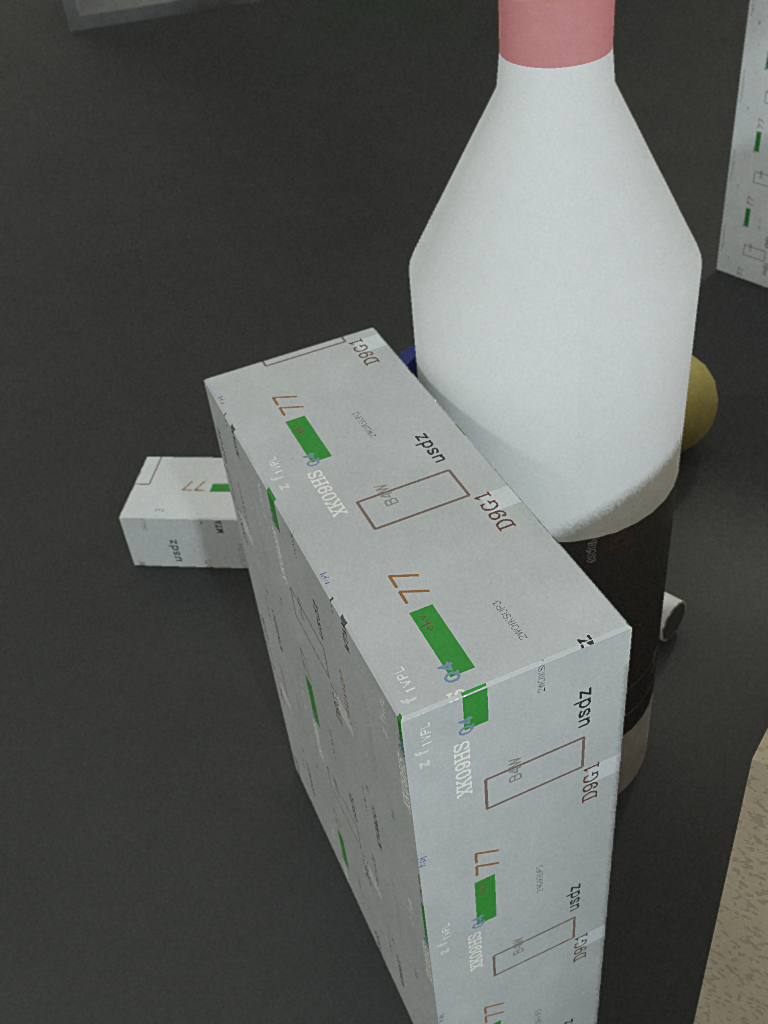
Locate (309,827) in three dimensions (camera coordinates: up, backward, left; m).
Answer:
(-0.133, -0.458, 0.031)

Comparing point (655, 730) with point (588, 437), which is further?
point (655, 730)

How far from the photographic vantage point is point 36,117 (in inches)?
44.03

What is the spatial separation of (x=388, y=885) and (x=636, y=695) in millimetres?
136

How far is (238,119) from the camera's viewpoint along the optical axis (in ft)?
3.49

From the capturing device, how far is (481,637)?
0.828 ft

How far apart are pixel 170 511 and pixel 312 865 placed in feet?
0.68

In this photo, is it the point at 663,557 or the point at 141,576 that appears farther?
the point at 141,576

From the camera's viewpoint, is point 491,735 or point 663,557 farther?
point 663,557

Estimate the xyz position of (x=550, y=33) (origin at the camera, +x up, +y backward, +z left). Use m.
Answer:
(0.121, -0.275, -0.042)

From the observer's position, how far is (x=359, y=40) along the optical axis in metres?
1.21

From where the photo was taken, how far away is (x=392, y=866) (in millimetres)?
315

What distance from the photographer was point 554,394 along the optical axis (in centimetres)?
31.3

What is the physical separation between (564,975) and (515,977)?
0.91 inches

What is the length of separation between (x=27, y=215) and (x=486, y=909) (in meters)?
0.81

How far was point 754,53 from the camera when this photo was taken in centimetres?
66.7

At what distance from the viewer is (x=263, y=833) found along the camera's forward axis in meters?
0.46

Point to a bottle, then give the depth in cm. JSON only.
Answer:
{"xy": [568, 315], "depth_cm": 29.8}
